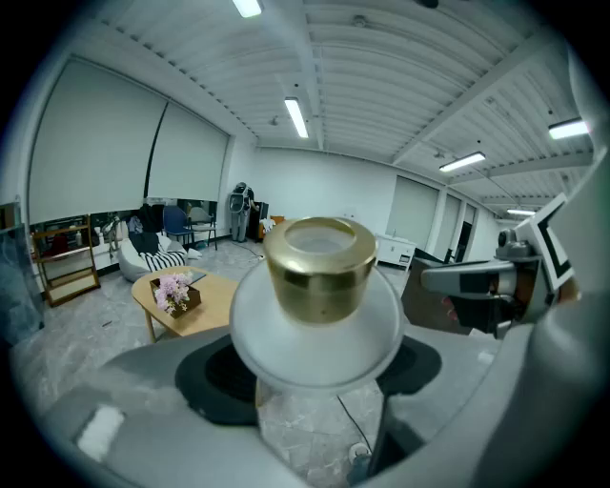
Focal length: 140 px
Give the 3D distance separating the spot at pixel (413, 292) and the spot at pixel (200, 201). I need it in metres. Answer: Around 3.7 m, point to point.
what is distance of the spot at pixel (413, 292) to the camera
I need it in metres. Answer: It's about 1.2 m away.
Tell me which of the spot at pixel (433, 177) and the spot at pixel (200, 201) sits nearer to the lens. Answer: The spot at pixel (200, 201), I think.
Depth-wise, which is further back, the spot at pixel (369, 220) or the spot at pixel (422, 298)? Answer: The more distant is the spot at pixel (369, 220).
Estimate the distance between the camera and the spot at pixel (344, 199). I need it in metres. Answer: I'd estimate 3.4 m.
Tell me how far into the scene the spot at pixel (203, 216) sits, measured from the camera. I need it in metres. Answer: About 2.3 m from the camera.
